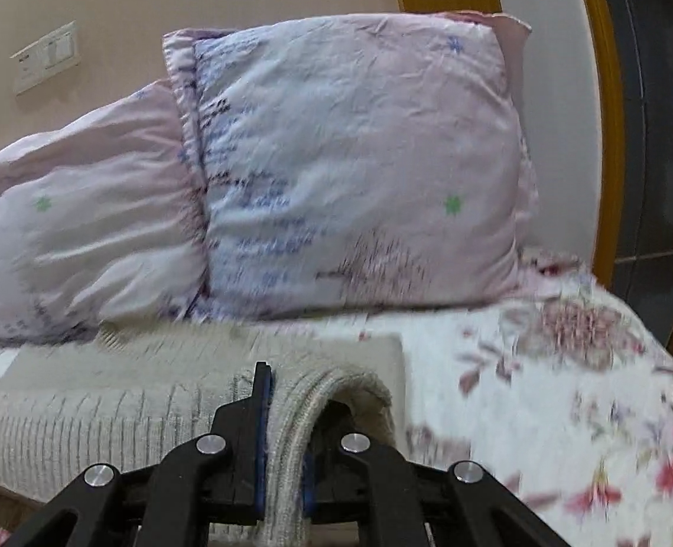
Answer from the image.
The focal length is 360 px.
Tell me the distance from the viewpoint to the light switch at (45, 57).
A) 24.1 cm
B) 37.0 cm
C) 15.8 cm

B

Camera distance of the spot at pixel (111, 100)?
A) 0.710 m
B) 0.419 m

B

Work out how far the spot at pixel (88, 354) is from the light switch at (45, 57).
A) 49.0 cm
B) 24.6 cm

A

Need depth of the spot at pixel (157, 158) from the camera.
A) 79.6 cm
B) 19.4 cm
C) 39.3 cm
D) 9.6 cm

C

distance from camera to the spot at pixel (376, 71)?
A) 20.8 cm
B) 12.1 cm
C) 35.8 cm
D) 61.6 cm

C

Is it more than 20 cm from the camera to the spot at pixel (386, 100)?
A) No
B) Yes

B

